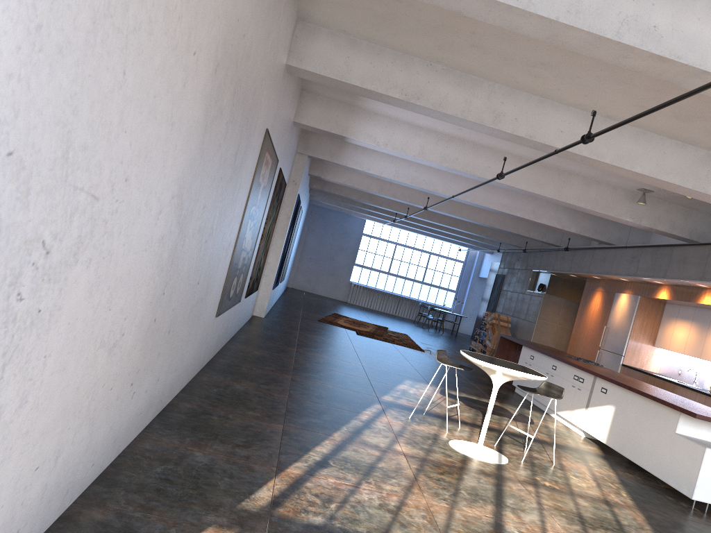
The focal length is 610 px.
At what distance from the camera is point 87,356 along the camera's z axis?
2668 millimetres

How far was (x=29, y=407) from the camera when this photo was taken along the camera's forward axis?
7.13 feet

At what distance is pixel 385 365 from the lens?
1062cm

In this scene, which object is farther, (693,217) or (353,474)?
(693,217)

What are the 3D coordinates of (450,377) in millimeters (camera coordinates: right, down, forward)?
(1287, 1805, 11404)

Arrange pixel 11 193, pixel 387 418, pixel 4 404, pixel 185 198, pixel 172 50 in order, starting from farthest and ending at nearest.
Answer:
pixel 387 418
pixel 185 198
pixel 172 50
pixel 4 404
pixel 11 193

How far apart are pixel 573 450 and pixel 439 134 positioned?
522 cm

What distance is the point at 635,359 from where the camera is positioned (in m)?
12.2

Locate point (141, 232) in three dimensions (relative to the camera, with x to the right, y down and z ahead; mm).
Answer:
(-1160, -231, 2966)

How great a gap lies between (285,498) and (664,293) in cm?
969

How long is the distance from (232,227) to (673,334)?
30.2 ft

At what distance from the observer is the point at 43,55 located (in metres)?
1.62

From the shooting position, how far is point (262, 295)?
1267 cm

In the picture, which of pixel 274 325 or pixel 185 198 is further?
pixel 274 325

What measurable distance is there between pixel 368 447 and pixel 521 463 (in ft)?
6.08

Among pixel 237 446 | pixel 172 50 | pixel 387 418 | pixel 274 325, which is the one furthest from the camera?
pixel 274 325

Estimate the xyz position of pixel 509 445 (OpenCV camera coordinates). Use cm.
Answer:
(146, 189, 699)

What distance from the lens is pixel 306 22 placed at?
679cm

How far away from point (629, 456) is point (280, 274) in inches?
364

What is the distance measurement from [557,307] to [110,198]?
47.9ft

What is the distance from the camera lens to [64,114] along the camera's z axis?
183cm

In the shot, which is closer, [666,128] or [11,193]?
[11,193]

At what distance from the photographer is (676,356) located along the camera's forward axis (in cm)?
1188
